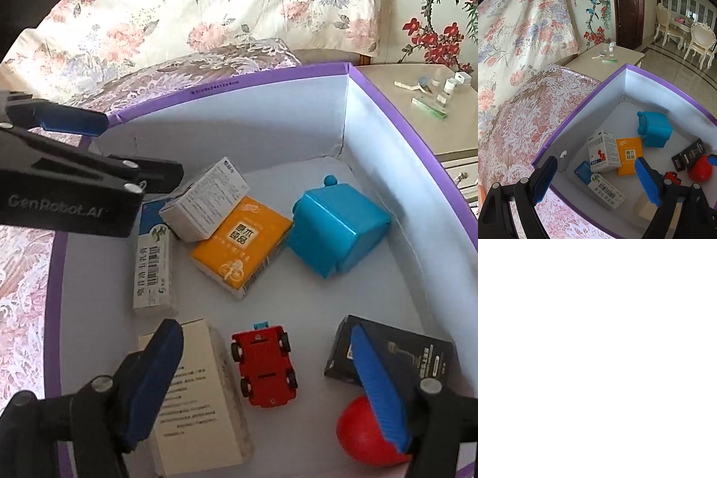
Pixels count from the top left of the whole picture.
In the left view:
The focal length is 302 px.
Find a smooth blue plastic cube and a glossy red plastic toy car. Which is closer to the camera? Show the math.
Smooth blue plastic cube: pixel (337, 232), depth ≈ 20.8 cm
Glossy red plastic toy car: pixel (265, 366), depth ≈ 18.0 cm
Depths: 18.0 < 20.8
Closer: glossy red plastic toy car
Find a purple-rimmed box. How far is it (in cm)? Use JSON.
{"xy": [445, 181], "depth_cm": 14.7}
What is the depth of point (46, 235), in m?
0.34
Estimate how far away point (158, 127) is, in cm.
23.9
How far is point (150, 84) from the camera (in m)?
0.43
